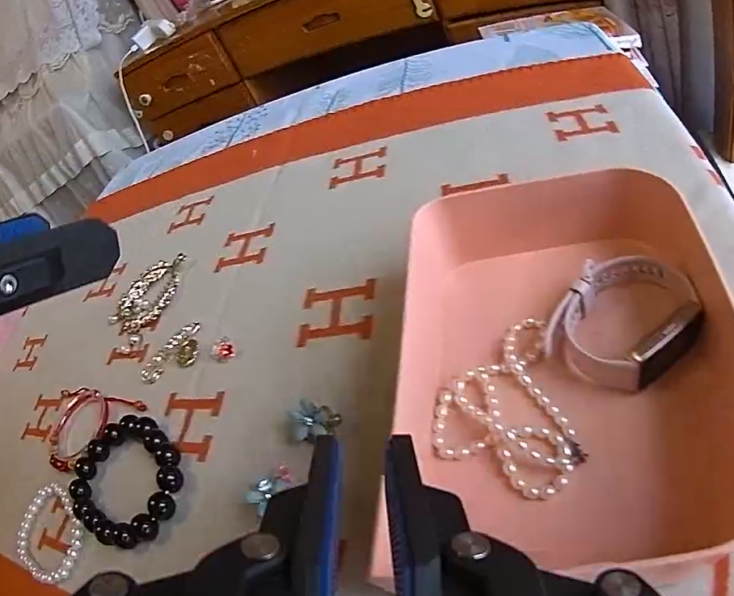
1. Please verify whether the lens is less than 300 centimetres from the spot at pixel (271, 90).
Yes.
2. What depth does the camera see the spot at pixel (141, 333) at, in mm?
The camera is 348 millimetres from the spot at pixel (141, 333).
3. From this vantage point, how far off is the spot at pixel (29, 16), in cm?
Around 106.1 centimetres.
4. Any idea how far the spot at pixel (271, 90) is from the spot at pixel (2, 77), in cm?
97.5 centimetres or so.
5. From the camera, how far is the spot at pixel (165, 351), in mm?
The camera is 318 millimetres from the spot at pixel (165, 351).
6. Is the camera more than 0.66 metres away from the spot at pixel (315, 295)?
No.
